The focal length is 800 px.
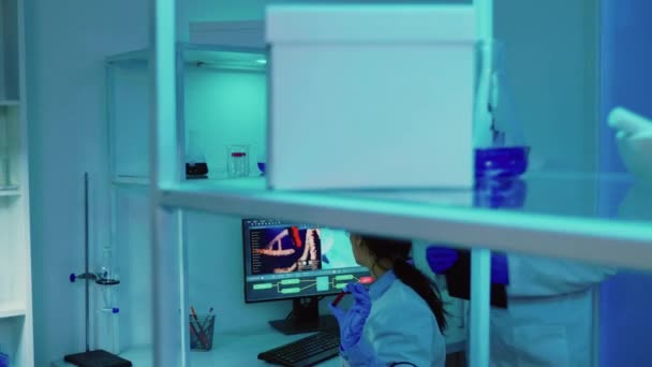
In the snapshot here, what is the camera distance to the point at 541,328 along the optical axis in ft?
8.77

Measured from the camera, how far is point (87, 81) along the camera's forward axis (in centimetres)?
309

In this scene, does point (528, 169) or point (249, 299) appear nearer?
point (528, 169)

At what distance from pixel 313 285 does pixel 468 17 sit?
2.69 m

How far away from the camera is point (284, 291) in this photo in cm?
326

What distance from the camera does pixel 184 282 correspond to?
8.37 ft

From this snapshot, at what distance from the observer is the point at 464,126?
2.25ft

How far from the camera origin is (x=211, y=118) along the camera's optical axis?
3.34m

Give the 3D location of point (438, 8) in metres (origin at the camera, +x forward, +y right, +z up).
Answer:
(0.66, 0.09, 0.14)

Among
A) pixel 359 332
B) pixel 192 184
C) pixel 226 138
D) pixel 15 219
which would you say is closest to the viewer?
pixel 192 184

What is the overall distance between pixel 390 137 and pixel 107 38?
266 centimetres

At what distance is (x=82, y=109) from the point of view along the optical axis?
121 inches

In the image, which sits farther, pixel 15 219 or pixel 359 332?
pixel 15 219

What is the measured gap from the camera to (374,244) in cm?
272

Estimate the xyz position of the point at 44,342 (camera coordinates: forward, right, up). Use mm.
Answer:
(3006, -1053, -596)

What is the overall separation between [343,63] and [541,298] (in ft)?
7.12

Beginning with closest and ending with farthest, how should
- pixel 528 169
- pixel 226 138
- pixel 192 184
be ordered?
pixel 192 184 < pixel 528 169 < pixel 226 138

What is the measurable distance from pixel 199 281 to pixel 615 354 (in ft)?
5.33

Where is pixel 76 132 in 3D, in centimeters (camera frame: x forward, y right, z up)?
(306, -95, 19)

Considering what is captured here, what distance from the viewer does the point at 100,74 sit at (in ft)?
10.2

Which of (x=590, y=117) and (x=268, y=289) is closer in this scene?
(x=590, y=117)

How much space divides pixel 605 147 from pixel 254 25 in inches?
51.6

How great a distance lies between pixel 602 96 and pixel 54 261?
203 cm
